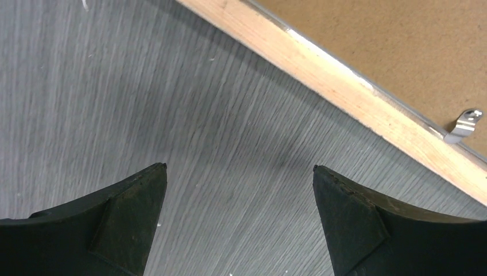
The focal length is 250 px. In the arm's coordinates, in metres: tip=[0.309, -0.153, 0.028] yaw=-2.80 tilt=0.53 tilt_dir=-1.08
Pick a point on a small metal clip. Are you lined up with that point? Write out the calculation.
Small metal clip: pixel (471, 116)
Going straight down, the gripper lands at: (241, 160)
Error right in the picture: about 0.119 m
Error up in the picture: about 0.035 m
Picture right, in the arm's axes = (cos(yaw), sin(yaw)) = (cos(-2.80), sin(-2.80)) = (-0.942, -0.335)
Picture up, in the arm's axes = (-sin(yaw), cos(yaw)) = (0.335, -0.942)
Move = error right * picture right + error up * picture up = 0.119 * (-0.942, -0.335) + 0.035 * (0.335, -0.942) = (-0.100, -0.073) m
Goal = tip + move = (0.309, -0.153) + (-0.100, -0.073) = (0.209, -0.226) m
Distance to move = sqrt((-0.100)^2 + (-0.073)^2) = 0.124 m
Lined up (within 0.02 m)? 0.124 >= 0.02, so no
